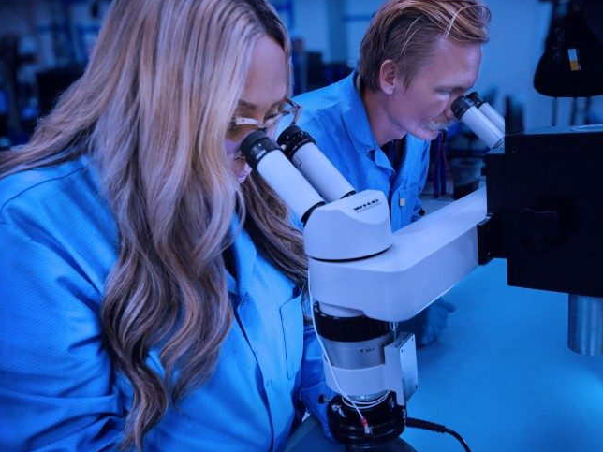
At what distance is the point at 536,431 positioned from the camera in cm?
93

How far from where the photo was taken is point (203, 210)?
29.6 inches

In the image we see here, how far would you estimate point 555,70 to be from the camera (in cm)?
59

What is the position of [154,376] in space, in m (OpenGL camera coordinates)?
(-0.21, -0.22, -0.76)

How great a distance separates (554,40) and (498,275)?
1.20m

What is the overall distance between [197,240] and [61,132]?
245mm

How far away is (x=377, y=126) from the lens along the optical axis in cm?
155

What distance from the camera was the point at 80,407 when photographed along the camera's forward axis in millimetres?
683

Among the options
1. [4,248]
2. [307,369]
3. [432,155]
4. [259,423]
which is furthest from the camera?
[432,155]

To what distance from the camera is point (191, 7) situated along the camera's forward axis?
2.30ft

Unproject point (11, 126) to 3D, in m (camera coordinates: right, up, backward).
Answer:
(-2.37, 0.80, -4.70)

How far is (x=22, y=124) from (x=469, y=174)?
4.34 metres

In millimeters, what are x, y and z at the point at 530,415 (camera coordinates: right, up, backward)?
(459, -380, -979)

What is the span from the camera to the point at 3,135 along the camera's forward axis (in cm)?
509

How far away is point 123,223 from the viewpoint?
74 centimetres

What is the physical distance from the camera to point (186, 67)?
2.30 ft

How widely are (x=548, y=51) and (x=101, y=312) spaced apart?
65cm

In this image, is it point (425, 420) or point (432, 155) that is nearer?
point (425, 420)

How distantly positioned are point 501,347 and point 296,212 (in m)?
0.92

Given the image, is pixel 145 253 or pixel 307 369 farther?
pixel 307 369

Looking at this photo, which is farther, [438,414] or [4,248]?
[438,414]

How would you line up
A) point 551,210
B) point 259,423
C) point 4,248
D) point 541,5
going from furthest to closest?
1. point 541,5
2. point 259,423
3. point 4,248
4. point 551,210

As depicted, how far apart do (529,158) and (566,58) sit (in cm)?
15
